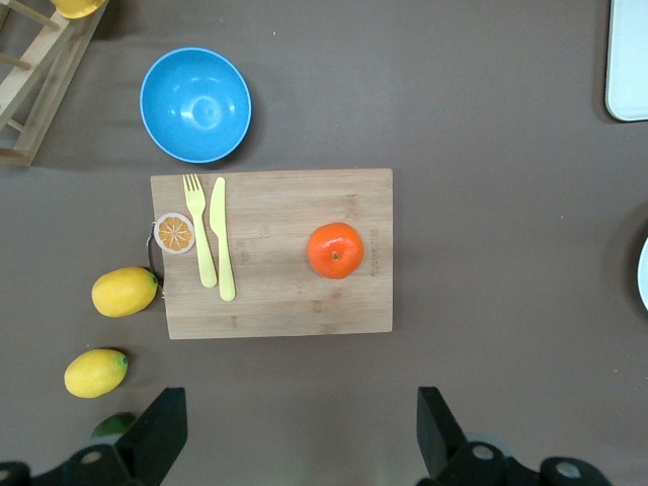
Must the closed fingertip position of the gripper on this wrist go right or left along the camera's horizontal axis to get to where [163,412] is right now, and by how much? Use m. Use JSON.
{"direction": "left", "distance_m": 0.044}

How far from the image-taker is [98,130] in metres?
0.53

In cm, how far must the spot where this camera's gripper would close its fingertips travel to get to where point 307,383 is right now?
46.4

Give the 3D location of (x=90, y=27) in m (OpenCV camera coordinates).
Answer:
(-0.300, -0.279, 0.494)

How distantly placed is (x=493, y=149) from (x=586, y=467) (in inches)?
20.55

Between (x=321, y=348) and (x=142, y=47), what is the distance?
485mm

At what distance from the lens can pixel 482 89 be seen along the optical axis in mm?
533

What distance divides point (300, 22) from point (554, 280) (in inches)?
20.36

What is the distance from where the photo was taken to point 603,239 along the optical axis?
57.8 centimetres

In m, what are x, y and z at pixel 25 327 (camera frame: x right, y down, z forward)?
(-0.445, 0.118, 0.574)

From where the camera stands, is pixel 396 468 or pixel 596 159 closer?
pixel 596 159

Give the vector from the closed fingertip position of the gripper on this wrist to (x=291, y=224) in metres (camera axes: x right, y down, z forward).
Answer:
(-0.040, -0.094, 0.381)

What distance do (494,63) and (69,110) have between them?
0.58 m

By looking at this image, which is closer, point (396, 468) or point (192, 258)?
point (192, 258)

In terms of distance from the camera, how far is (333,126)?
1.759 ft

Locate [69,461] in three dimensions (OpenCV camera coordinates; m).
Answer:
(-0.068, 0.057, 0.103)

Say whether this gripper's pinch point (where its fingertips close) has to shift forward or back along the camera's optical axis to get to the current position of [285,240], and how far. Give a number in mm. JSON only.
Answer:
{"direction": "forward", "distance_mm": 385}

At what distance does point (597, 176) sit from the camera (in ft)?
1.84

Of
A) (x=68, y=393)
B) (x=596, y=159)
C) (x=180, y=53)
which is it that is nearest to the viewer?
(x=180, y=53)

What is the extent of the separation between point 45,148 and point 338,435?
60.0cm

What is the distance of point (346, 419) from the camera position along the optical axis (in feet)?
2.03

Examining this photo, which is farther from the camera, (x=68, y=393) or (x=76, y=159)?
(x=68, y=393)

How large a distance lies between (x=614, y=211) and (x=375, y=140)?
36.8 cm

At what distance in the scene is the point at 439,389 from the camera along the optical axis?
61.4 cm

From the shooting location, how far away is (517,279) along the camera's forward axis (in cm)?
58.5

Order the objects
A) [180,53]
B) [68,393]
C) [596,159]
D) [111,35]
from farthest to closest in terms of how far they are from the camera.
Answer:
[68,393], [596,159], [111,35], [180,53]

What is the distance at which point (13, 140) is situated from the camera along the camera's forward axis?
522 millimetres
